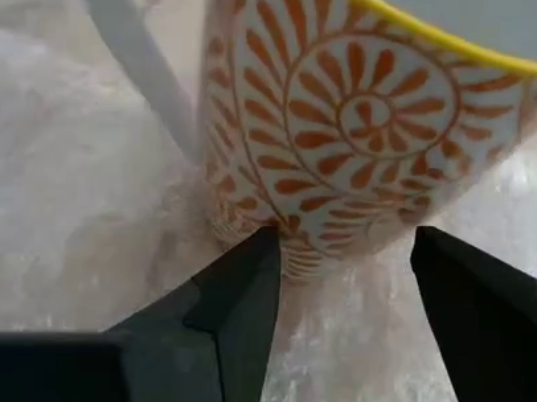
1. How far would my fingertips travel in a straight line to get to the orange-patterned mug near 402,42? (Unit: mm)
61 millimeters
